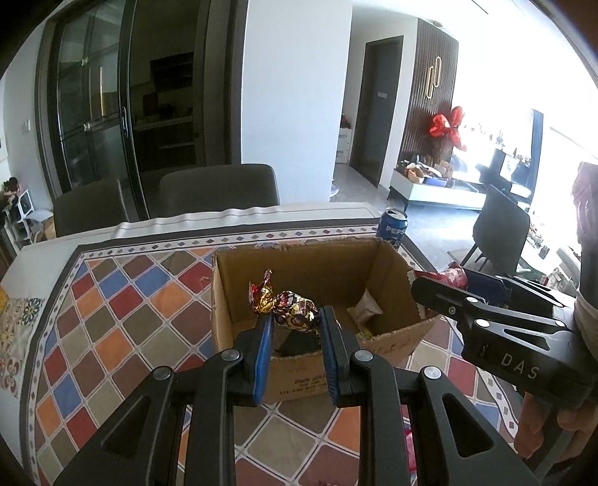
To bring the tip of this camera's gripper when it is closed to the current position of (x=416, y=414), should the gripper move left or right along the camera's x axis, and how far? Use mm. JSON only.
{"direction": "right", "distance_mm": 41}

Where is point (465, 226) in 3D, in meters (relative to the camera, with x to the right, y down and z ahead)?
(2.088, -0.347, 2.263)

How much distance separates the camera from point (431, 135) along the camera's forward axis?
6.594 ft

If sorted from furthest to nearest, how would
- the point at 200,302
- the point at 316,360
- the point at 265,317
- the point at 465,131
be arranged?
1. the point at 465,131
2. the point at 200,302
3. the point at 316,360
4. the point at 265,317

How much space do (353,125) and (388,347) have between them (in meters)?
3.622

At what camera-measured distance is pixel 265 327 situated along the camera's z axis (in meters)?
0.100

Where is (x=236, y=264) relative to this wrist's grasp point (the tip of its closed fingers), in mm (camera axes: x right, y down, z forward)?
(-73, -22, 144)

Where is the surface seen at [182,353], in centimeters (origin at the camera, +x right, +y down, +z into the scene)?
(-17.6, 15.2, 30.0)

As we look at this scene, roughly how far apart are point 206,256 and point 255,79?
1.054 metres

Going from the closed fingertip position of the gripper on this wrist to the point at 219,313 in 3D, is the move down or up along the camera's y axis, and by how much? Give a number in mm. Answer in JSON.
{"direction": "down", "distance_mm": 26}

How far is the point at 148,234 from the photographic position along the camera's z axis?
1.717 ft

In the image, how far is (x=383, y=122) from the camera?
256.8 centimetres

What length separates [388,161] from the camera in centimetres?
243.3

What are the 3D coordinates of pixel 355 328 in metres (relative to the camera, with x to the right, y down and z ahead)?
(0.094, 0.117, 0.342)

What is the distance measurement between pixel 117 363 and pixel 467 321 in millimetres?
435

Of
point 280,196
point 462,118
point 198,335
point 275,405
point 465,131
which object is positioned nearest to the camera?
point 275,405

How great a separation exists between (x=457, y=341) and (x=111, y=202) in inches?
41.23

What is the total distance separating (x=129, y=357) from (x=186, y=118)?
3.128 meters

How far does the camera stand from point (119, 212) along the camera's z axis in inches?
24.31

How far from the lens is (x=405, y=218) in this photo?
454mm

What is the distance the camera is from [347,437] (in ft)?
0.735

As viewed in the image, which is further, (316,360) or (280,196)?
(280,196)

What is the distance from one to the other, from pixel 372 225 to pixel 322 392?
19.02 inches

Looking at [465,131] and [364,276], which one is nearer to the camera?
[364,276]

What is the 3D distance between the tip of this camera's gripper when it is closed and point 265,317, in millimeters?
24

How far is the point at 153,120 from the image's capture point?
239.0cm
